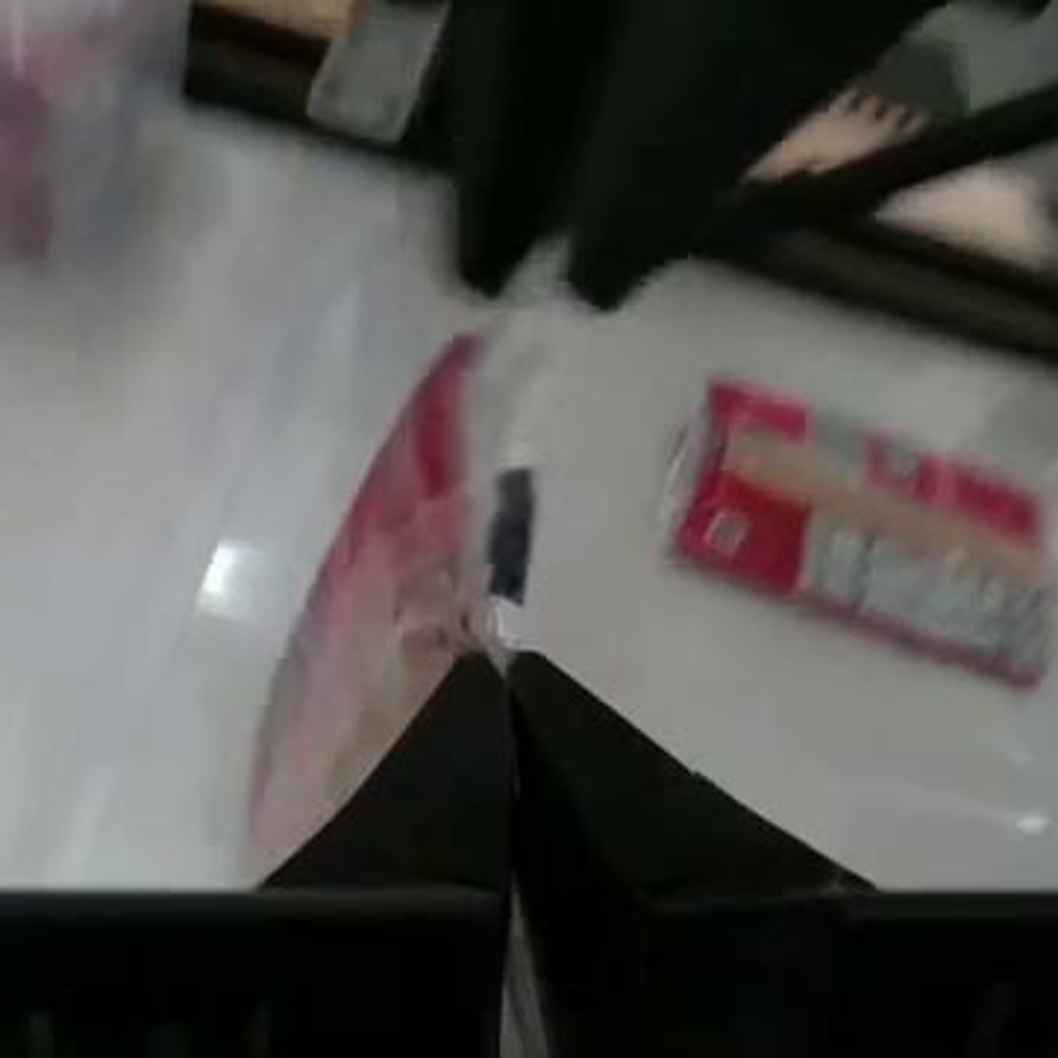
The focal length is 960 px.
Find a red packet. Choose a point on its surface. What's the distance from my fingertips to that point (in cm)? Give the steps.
Where the fingertips would meet: at (501, 706), depth ≈ 11.0 cm
Red packet: at (833, 515), depth ≈ 39.6 cm
Ahead = object depth − fingertip depth = 39.6 − 11.0 = 28.6 cm
Right of the fingertips ≈ 16.5 cm
Down from the fingertips ≈ -2.9 cm
Straight-line distance = √(ahead² + right² + down²) = √(28.6² + 16.5² + (-2.9)²) = 33.1 cm
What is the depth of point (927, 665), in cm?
38.5
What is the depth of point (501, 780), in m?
0.07
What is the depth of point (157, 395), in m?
0.38
